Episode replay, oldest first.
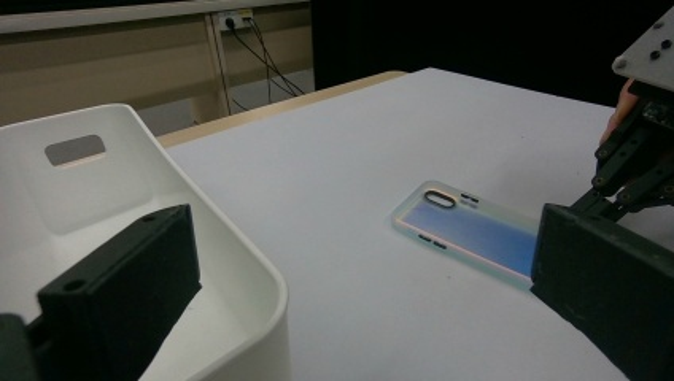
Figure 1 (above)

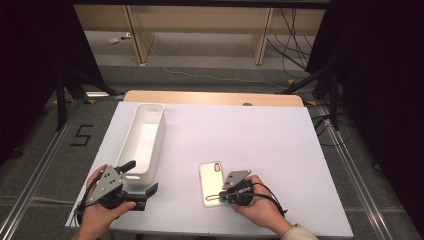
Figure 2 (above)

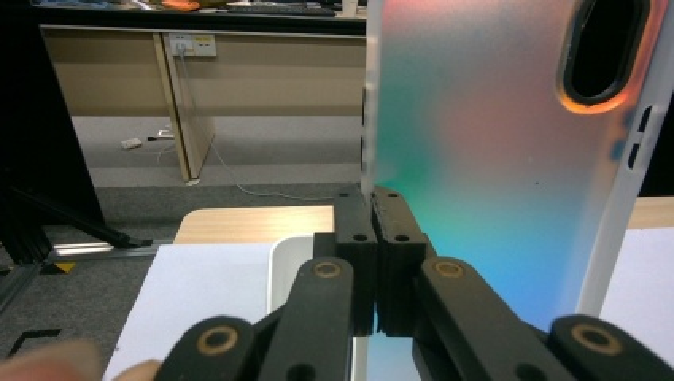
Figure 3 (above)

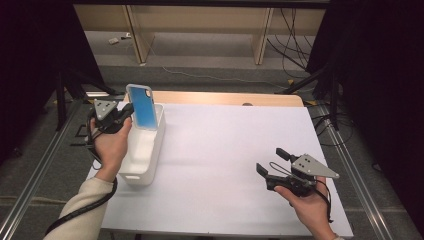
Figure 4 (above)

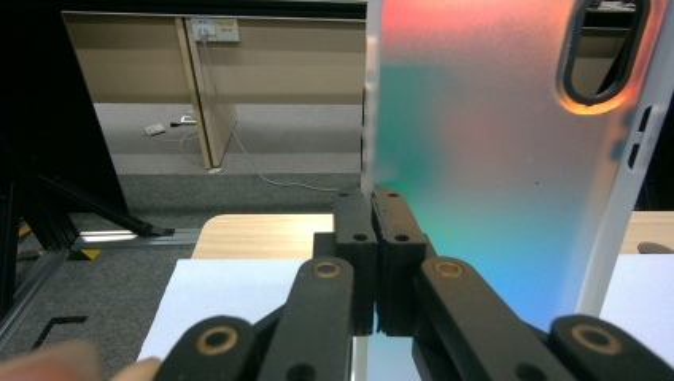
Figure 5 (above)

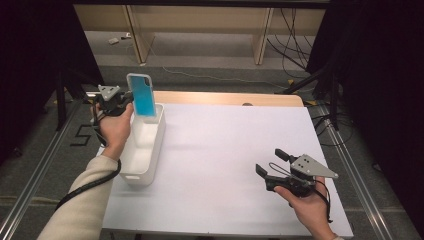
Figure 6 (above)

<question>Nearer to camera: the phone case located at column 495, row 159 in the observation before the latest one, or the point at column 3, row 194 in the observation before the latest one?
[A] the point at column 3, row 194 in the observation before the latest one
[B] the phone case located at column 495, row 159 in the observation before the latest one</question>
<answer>B</answer>
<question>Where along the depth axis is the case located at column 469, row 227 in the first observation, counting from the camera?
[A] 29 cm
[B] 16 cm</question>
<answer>A</answer>
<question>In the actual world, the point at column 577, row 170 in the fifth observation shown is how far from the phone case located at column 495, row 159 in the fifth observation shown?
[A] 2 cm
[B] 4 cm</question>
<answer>B</answer>
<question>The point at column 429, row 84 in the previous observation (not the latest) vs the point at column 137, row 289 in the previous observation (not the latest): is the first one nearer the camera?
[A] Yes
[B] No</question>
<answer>A</answer>
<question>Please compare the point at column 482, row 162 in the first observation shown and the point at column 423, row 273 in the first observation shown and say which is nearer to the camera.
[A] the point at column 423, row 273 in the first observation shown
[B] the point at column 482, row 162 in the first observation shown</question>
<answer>A</answer>
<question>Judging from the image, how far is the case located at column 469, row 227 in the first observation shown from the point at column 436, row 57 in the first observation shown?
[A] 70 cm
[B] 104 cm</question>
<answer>B</answer>
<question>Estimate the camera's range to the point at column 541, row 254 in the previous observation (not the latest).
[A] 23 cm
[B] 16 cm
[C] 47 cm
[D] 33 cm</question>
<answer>B</answer>
